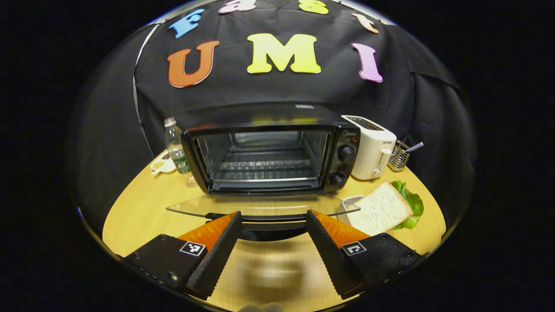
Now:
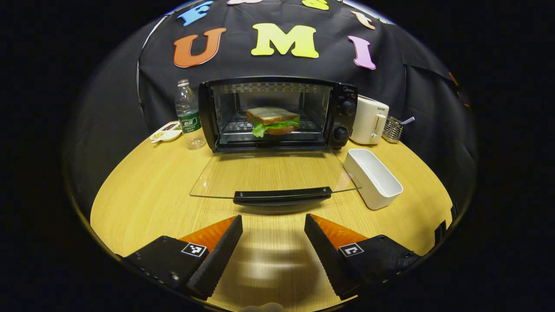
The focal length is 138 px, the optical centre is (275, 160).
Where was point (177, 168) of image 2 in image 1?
[177, 208]
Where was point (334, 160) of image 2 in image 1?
[328, 204]
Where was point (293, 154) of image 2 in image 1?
[286, 200]
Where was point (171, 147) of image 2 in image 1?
[170, 180]
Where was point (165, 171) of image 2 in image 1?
[167, 209]
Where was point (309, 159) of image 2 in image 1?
[302, 203]
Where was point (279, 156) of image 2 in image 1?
[272, 201]
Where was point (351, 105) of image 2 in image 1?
[351, 152]
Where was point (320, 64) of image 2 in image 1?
[323, 80]
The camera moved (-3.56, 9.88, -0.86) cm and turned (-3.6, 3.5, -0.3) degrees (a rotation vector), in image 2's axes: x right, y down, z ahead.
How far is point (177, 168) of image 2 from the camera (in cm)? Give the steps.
Same point in image 1: (177, 208)
Lens distortion: too large to triangulate
Estimated depth ≈ 26.9 cm
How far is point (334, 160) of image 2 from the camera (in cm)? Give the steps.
Same point in image 1: (328, 204)
Lens distortion: too large to triangulate
Estimated depth ≈ 30.1 cm
